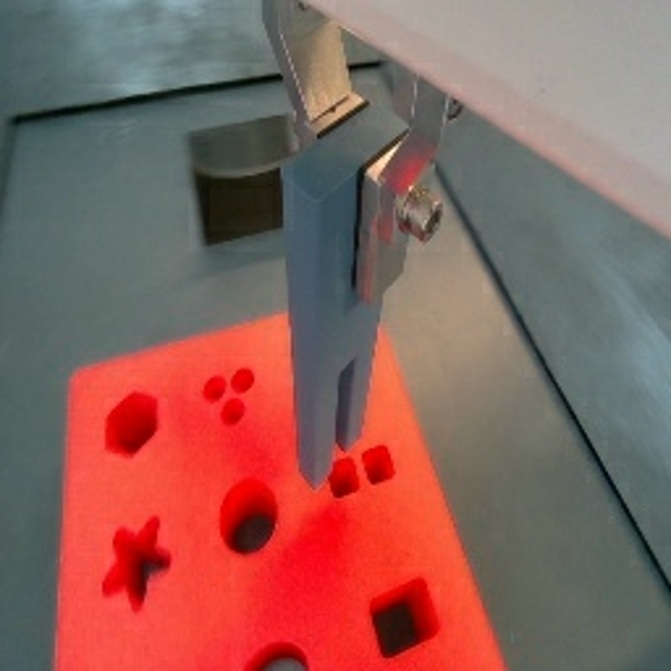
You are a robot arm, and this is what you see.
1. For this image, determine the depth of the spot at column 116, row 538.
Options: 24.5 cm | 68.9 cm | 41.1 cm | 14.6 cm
24.5 cm
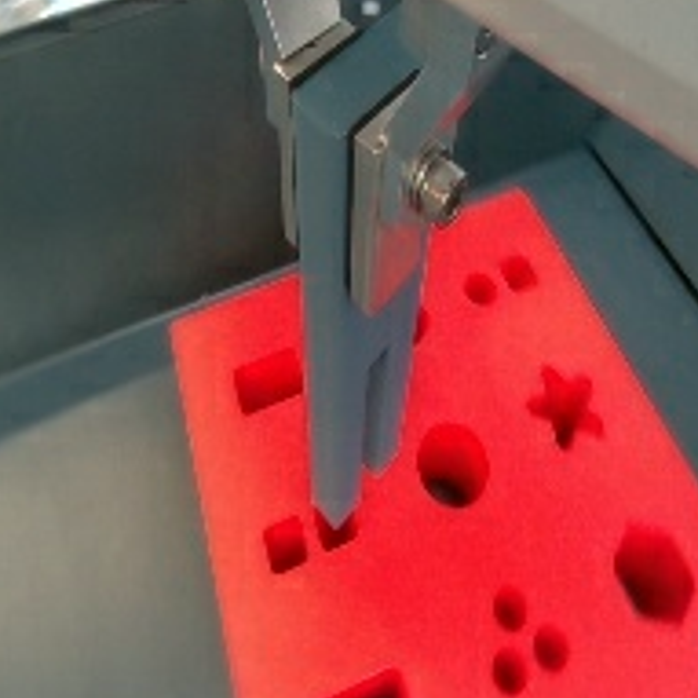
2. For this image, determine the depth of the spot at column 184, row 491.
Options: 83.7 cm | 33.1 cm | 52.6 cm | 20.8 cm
33.1 cm
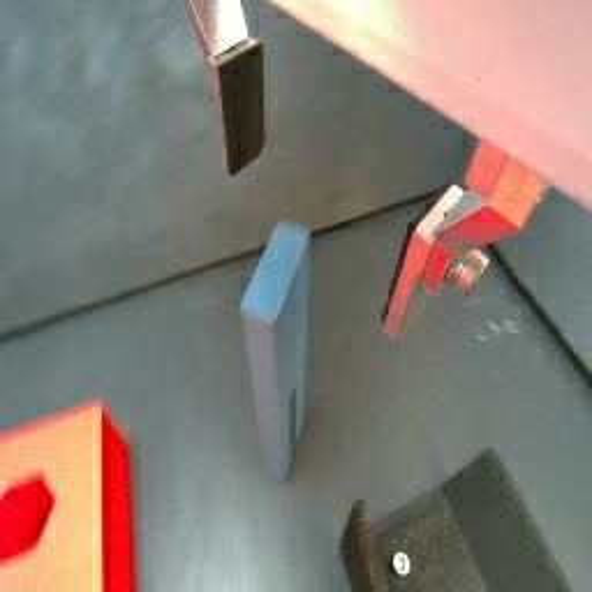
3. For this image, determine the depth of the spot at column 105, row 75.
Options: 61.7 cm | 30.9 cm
30.9 cm
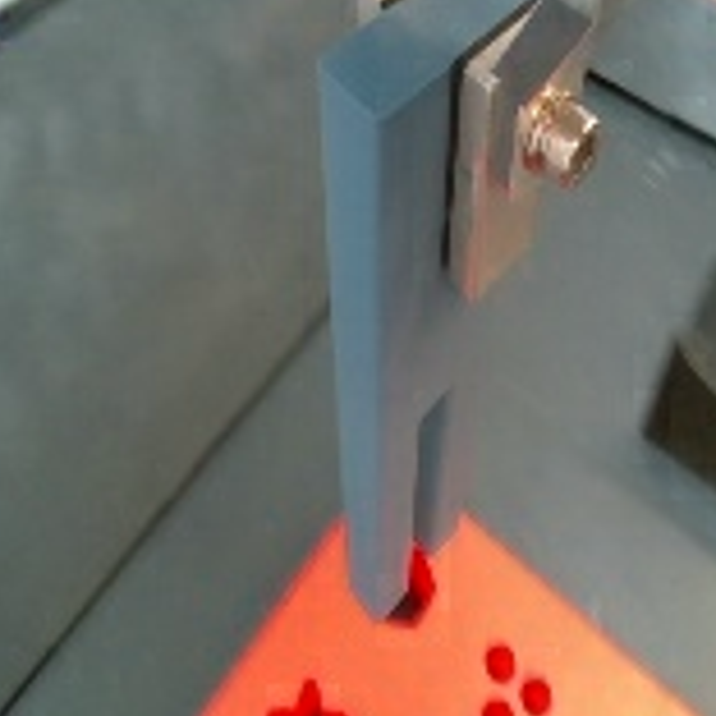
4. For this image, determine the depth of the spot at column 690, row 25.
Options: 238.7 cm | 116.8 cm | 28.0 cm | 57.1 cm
57.1 cm
